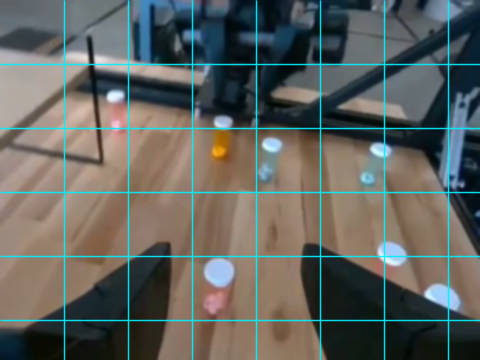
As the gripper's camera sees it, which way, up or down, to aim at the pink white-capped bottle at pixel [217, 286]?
Judging by the wrist camera, the tool tip reaches alignment with the pink white-capped bottle at pixel [217, 286] by moving down.

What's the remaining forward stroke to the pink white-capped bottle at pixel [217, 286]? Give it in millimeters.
The axial distance from the jaws to the pink white-capped bottle at pixel [217, 286] is 173 mm.

